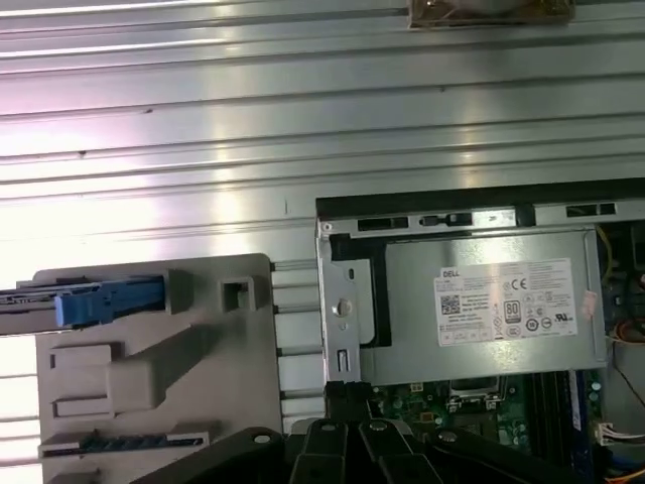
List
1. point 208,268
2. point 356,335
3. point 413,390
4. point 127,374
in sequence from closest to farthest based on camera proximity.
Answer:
point 356,335 < point 127,374 < point 413,390 < point 208,268

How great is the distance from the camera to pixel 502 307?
218 millimetres

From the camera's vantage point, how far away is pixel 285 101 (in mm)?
384

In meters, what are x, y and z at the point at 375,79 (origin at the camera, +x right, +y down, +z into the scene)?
(0.054, -0.162, 0.386)

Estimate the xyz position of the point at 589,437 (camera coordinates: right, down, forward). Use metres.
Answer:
(0.226, 0.160, 0.332)

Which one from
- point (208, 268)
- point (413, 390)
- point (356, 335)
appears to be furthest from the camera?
point (208, 268)

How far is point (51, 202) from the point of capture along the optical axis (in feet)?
1.24

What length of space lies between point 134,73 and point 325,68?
18.4 centimetres

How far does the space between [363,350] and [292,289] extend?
0.17m

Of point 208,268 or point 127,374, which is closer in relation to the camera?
point 127,374

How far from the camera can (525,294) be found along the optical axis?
0.22 meters

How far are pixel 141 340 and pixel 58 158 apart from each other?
0.19 meters

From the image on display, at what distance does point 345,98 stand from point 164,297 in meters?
0.25

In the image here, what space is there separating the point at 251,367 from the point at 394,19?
361mm

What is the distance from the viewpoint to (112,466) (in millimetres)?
358

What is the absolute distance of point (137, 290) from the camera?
0.29m

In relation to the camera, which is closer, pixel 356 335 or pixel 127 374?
pixel 356 335

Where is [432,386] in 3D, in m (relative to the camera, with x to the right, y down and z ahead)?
(0.100, 0.125, 0.354)

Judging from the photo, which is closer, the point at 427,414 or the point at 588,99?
the point at 427,414

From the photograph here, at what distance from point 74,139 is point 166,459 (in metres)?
0.31

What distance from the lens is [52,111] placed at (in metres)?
0.38

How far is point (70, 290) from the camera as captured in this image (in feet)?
0.73

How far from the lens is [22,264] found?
37.3cm
